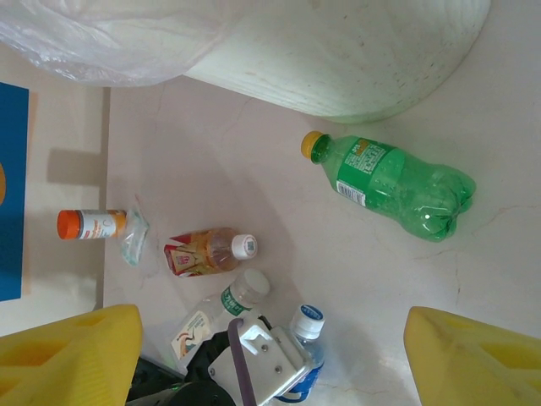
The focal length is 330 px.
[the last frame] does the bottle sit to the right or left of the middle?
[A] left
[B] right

[B] right

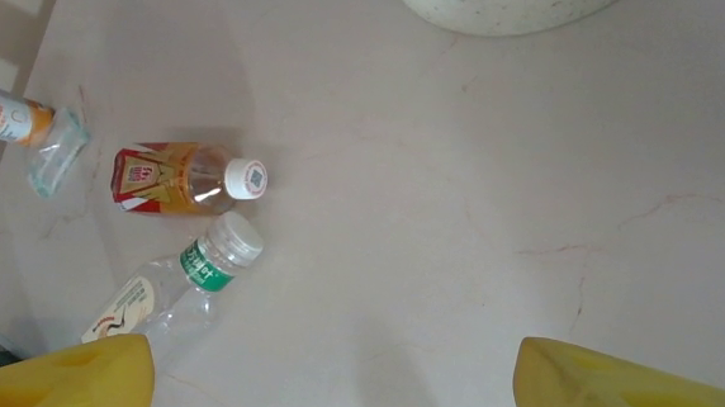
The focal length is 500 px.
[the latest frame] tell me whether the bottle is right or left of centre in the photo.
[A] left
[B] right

[A] left

